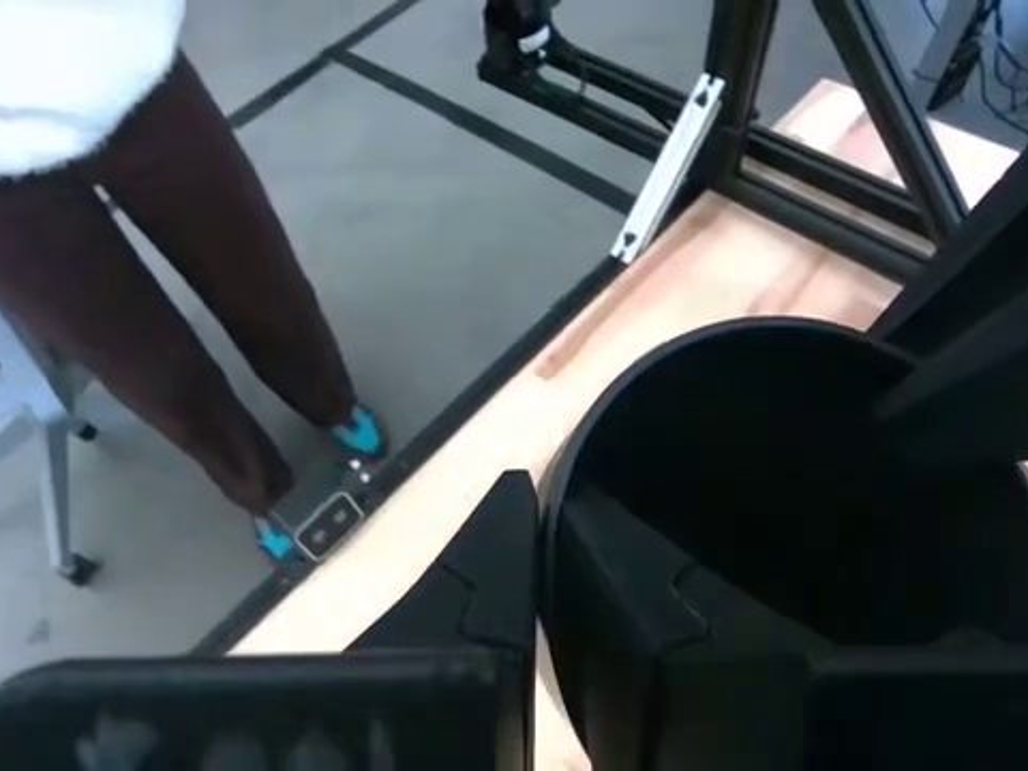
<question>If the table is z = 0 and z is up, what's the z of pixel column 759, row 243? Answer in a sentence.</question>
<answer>It's 0 mm up.</answer>
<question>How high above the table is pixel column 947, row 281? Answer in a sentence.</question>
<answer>Its height is 359 mm.</answer>
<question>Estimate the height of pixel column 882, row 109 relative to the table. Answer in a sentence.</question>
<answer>It's 131 mm up.</answer>
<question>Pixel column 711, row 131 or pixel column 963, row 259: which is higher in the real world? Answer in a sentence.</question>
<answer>It's pixel column 963, row 259.</answer>
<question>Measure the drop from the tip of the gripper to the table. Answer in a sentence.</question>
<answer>The drop is 346 mm.</answer>
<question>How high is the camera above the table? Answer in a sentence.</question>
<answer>It's 449 mm up.</answer>
